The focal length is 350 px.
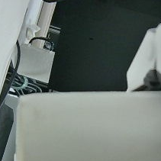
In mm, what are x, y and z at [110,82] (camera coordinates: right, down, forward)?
(64, 5, 759)

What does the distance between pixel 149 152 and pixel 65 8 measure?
27.85 inches

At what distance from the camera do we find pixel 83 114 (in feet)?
0.346

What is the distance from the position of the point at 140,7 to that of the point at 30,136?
2.249ft

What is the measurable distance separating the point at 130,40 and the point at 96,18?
0.086 metres

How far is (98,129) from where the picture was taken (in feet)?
0.335

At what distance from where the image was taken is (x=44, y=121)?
10.4cm

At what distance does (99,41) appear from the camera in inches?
30.18

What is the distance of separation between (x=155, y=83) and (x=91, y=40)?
65.7 centimetres

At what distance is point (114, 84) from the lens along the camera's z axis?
0.756m

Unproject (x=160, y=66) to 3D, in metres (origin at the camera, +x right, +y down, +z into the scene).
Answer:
(0.025, -0.004, 0.112)

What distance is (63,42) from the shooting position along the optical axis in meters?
0.785

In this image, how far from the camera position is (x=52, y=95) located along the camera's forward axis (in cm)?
11.4

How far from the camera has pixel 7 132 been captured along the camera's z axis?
74.8cm

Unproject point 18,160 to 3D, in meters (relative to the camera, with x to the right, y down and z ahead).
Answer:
(-0.018, 0.023, 0.101)

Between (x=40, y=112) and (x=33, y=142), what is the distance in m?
0.010

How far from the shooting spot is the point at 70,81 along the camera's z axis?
78.2 cm
